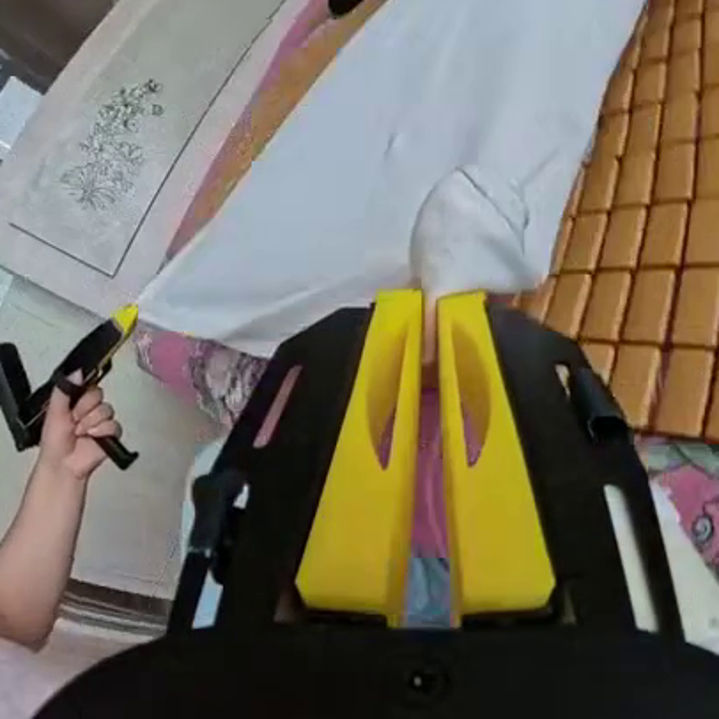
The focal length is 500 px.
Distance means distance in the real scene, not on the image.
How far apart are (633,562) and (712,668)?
0.80 inches

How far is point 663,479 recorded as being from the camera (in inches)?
7.96

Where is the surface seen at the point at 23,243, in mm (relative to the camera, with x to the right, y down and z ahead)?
(-938, -286, 1192)

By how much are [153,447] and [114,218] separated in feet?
2.430

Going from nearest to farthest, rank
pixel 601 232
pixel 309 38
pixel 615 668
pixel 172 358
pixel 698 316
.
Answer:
pixel 615 668 < pixel 698 316 < pixel 601 232 < pixel 172 358 < pixel 309 38

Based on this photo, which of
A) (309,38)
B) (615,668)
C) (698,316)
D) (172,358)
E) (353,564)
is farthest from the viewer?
(309,38)

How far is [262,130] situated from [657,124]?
41.30 inches

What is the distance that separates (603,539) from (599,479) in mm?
11

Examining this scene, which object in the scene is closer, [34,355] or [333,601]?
[333,601]

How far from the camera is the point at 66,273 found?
1.251 meters

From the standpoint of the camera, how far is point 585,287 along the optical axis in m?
0.268

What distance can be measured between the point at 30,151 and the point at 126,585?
54.77 inches

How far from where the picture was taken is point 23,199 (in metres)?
1.177

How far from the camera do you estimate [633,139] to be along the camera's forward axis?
0.273 meters

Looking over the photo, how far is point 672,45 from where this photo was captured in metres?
0.265

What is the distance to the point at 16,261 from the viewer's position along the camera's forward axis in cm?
119.0

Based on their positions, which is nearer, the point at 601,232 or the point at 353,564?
the point at 353,564

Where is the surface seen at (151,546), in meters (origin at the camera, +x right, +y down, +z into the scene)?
(-0.721, 0.650, 1.606)

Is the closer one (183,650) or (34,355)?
(183,650)

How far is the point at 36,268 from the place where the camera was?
121.4cm

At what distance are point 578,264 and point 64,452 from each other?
542 mm

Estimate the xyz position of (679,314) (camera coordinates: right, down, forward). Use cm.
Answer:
(15.9, -1.9, 21.5)

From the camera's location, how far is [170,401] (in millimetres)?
1585
